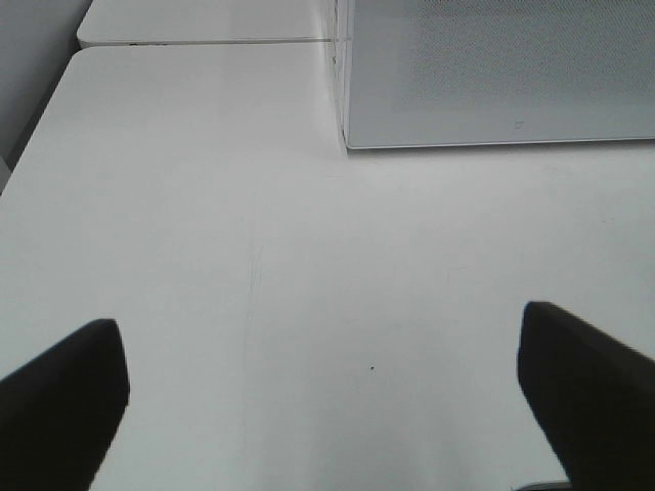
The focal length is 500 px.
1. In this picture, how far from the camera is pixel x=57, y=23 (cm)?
68.6
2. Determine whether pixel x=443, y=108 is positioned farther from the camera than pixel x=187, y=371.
Yes
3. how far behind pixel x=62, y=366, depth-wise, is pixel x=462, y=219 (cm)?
38.9
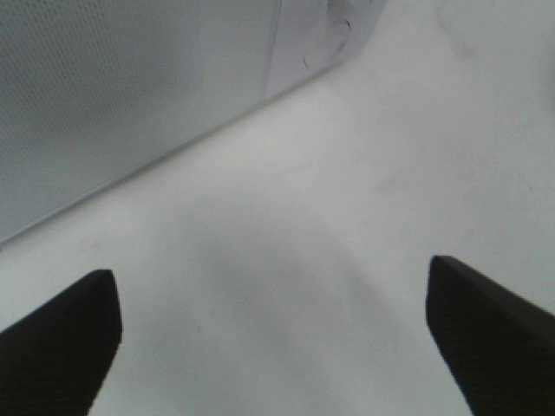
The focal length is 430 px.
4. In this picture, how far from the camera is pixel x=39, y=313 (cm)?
9.3
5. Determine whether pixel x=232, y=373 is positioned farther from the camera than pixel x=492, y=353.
Yes
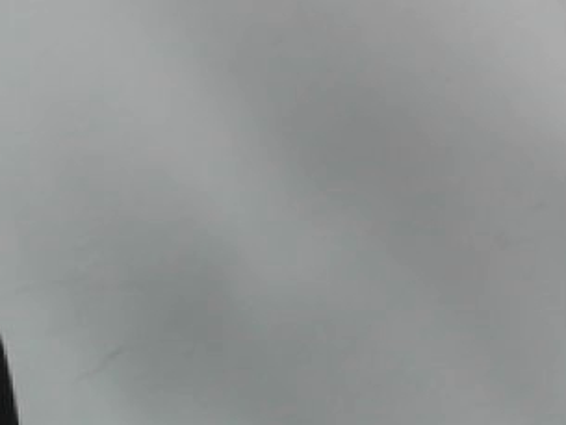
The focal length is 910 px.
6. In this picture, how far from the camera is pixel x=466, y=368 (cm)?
26.8
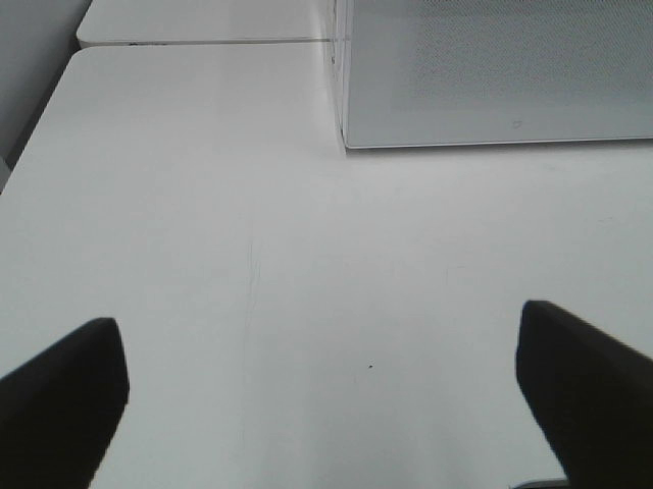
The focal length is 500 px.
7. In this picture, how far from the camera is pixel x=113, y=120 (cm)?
58.4
